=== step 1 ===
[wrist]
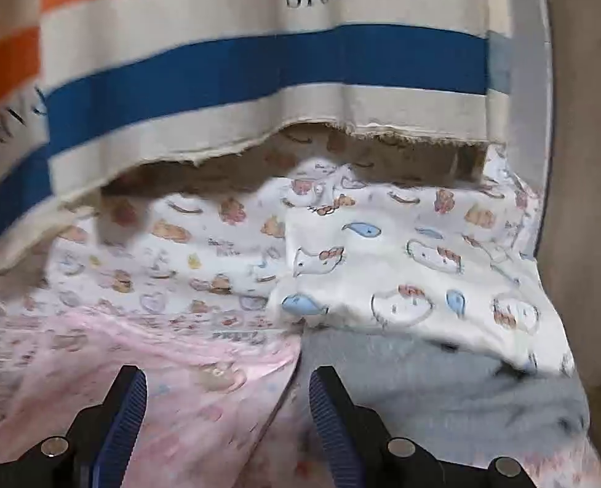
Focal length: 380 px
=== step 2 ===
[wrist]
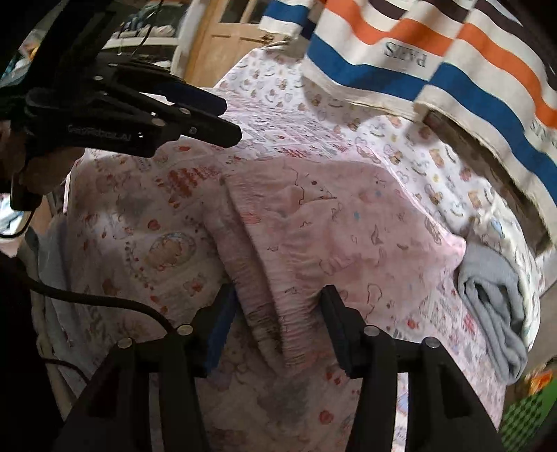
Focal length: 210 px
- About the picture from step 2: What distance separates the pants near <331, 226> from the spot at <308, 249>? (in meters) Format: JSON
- {"estimate_m": 0.034}
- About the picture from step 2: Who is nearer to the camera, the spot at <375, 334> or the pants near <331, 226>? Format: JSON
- {"estimate": "spot at <375, 334>"}
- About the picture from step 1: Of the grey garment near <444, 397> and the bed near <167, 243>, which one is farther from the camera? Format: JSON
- {"estimate": "bed"}
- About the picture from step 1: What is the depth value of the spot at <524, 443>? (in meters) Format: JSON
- {"estimate_m": 0.249}
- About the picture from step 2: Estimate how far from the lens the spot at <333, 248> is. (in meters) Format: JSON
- {"estimate_m": 0.144}
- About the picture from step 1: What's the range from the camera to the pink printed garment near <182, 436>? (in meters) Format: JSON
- {"estimate_m": 0.261}
